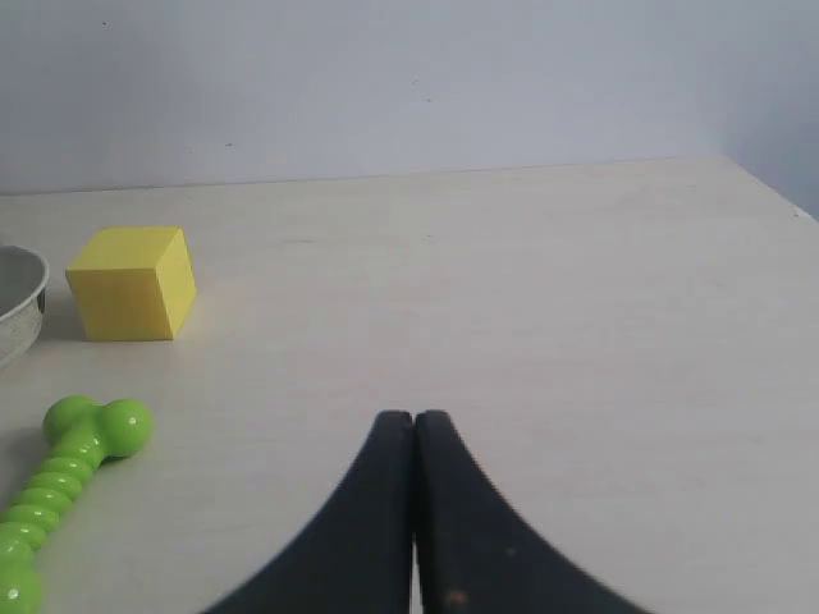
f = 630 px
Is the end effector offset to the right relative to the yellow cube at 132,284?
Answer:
Yes.
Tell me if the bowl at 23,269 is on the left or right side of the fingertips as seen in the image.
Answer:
left
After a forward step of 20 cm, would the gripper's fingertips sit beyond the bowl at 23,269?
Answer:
No.
